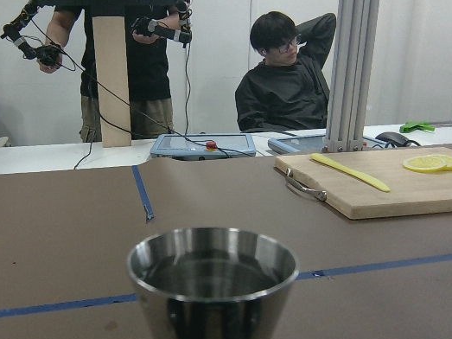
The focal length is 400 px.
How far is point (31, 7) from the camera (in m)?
1.236
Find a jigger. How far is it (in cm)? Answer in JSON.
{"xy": [206, 306], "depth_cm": 15.6}
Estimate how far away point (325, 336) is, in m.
0.288
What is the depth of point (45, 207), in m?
0.537
